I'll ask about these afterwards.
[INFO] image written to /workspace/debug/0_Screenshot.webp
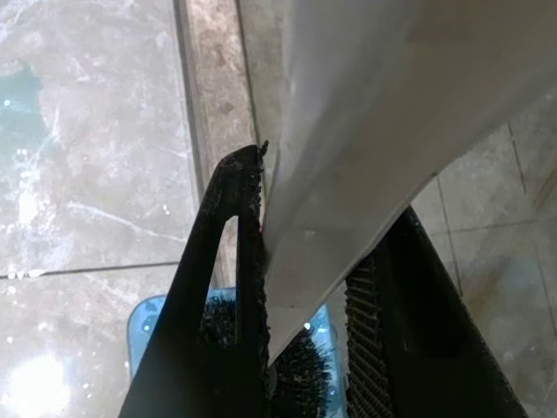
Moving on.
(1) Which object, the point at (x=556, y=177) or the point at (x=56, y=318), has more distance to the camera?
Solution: the point at (x=556, y=177)
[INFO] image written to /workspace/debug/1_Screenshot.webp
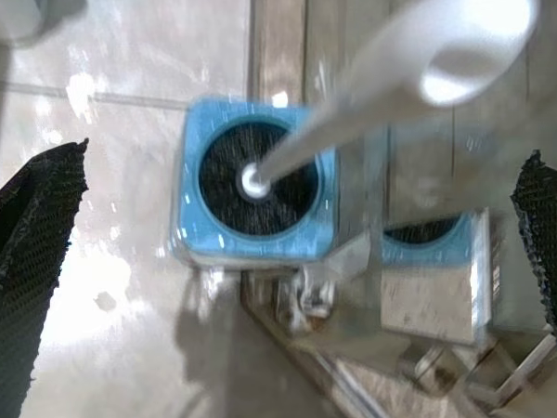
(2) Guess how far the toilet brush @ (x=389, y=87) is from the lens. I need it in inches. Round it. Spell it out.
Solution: six inches
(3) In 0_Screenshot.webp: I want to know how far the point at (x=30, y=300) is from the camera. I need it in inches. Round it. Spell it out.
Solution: seventeen inches
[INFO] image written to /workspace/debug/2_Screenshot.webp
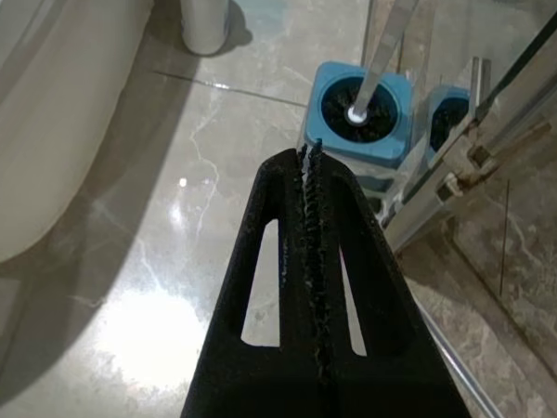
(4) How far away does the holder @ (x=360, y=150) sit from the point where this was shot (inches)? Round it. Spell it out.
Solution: twenty-three inches
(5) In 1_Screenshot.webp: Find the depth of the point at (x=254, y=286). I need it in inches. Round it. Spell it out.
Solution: twenty-one inches
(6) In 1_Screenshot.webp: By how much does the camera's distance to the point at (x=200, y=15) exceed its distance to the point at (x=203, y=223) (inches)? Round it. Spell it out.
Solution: eight inches
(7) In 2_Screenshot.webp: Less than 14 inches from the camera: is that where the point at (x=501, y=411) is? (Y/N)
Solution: N
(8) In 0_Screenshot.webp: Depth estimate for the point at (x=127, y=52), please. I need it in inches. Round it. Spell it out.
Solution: twenty inches
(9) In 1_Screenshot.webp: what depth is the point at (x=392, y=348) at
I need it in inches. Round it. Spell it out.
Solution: twelve inches
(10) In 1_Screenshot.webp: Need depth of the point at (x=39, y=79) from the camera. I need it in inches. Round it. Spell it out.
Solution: twenty-one inches
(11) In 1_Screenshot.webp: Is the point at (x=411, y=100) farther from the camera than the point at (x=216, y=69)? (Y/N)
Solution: N
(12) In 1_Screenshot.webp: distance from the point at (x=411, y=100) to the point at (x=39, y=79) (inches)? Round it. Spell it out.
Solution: eighteen inches
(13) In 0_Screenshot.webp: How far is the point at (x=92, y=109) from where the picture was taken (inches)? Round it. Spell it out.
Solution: nineteen inches
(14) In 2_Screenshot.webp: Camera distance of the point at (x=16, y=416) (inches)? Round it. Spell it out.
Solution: twenty-five inches
